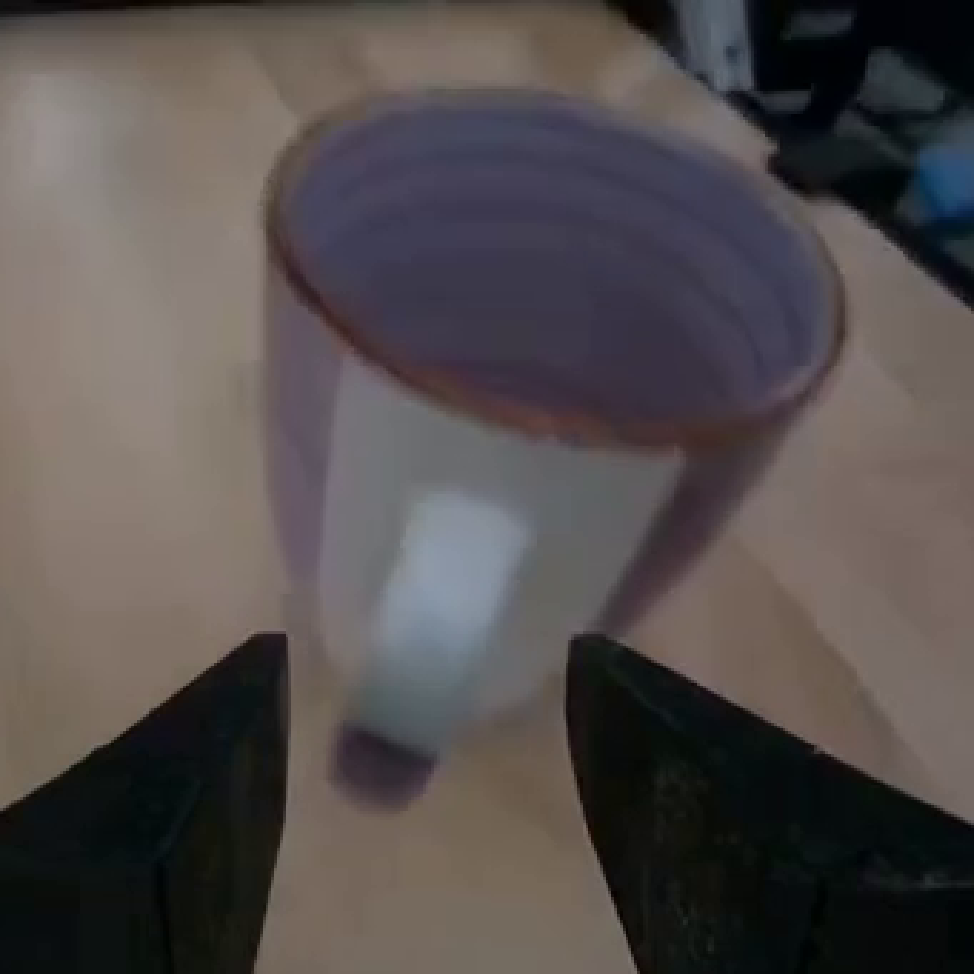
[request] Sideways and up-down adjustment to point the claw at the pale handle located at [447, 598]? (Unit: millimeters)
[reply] Right by 1 mm and up by 5 mm.
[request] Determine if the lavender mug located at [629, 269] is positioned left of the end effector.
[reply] No.
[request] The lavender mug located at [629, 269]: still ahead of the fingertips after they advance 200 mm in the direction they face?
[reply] No.
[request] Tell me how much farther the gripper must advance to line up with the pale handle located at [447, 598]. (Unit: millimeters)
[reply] Approximately 15 mm.
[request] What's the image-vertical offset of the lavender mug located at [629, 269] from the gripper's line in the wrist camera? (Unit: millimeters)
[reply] Up by 41 mm.
